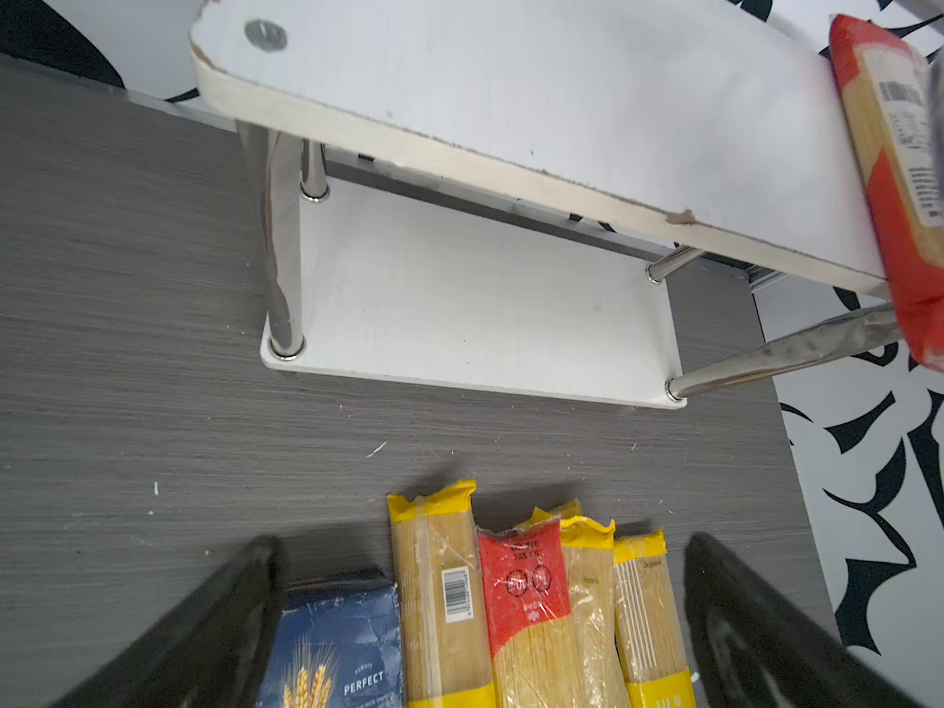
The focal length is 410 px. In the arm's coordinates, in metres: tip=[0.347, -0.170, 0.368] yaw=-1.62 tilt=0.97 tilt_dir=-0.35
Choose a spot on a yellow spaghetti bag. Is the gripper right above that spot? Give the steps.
Yellow spaghetti bag: at (433, 529)
Where the gripper would land: (331, 542)
Offset right in the image: about 0.089 m
Offset up in the image: about 0.009 m
Image right, in the arm's axes = (cos(yaw), sin(yaw)) = (cos(-1.62), sin(-1.62)) = (-0.049, -0.999)
Image up, in the arm's axes = (-sin(yaw), cos(yaw)) = (0.999, -0.049)
Move = offset right * image right + offset up * image up = 0.089 * (-0.049, -0.999) + 0.009 * (0.999, -0.049) = (0.005, -0.089) m
Target = tip + move = (0.347, -0.170) + (0.005, -0.089) = (0.352, -0.259) m
Length of the move = sqrt(0.005^2 + (-0.089)^2) = 0.089 m
Lined up (within 0.02 m)? 0.089 >= 0.02, so no
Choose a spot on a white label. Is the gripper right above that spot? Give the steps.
White label: at (458, 591)
Where the gripper would land: (331, 542)
Offset right in the image: about 0.111 m
Offset up in the image: about -0.039 m
Image right, in the arm's axes = (cos(yaw), sin(yaw)) = (cos(-1.62), sin(-1.62)) = (-0.049, -0.999)
Image up, in the arm's axes = (-sin(yaw), cos(yaw)) = (0.999, -0.049)
Move = offset right * image right + offset up * image up = 0.111 * (-0.049, -0.999) + (-0.039) * (0.999, -0.049) = (-0.044, -0.109) m
Target = tip + move = (0.347, -0.170) + (-0.044, -0.109) = (0.303, -0.279) m
Length of the move = sqrt((-0.044)^2 + (-0.109)^2) = 0.118 m
Lined up (within 0.02 m)? 0.118 >= 0.02, so no
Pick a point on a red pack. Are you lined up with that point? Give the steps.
Red pack: at (880, 71)
Where the gripper would land: (331, 542)
Offset right in the image: about 0.290 m
Offset up in the image: about 0.275 m
Image right, in the arm's axes = (cos(yaw), sin(yaw)) = (cos(-1.62), sin(-1.62)) = (-0.049, -0.999)
Image up, in the arm's axes = (-sin(yaw), cos(yaw)) = (0.999, -0.049)
Move = offset right * image right + offset up * image up = 0.290 * (-0.049, -0.999) + 0.275 * (0.999, -0.049) = (0.261, -0.303) m
Target = tip + move = (0.347, -0.170) + (0.261, -0.303) = (0.608, -0.473) m
Length of the move = sqrt(0.261^2 + (-0.303)^2) = 0.400 m
Lined up (within 0.02 m)? 0.400 >= 0.02, so no
